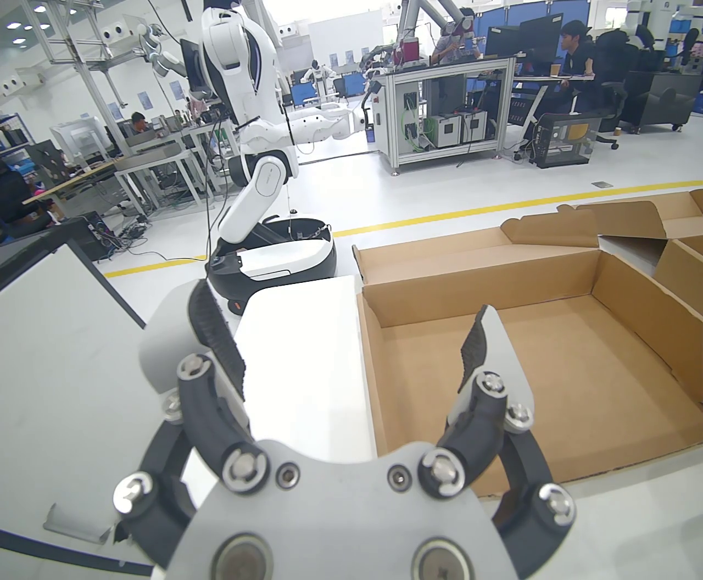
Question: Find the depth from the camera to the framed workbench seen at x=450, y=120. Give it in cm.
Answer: 258 cm.

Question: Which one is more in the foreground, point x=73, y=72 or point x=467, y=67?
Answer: Point x=467, y=67.

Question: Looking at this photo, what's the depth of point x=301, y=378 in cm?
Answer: 34 cm.

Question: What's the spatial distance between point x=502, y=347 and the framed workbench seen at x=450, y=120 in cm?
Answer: 321 cm.

